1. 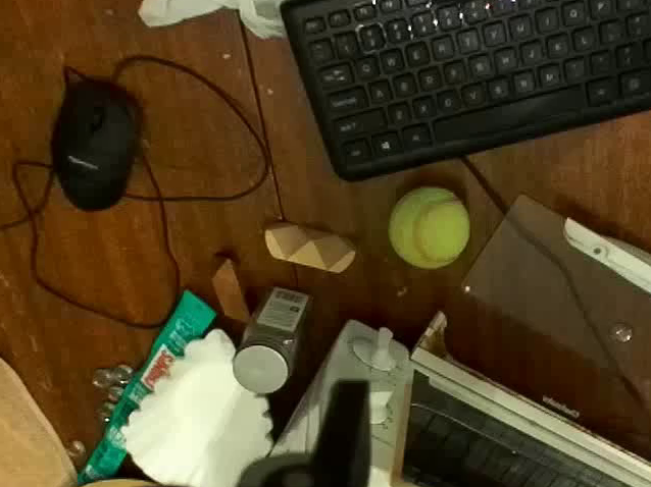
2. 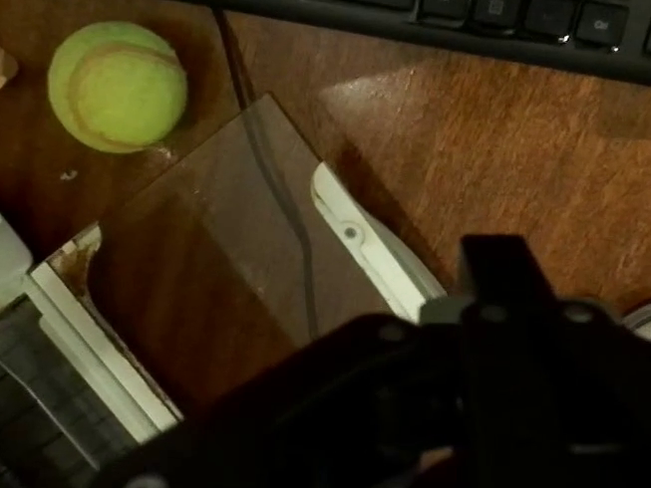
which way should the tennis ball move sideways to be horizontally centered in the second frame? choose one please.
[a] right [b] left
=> [a]
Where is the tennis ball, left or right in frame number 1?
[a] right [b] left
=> [a]
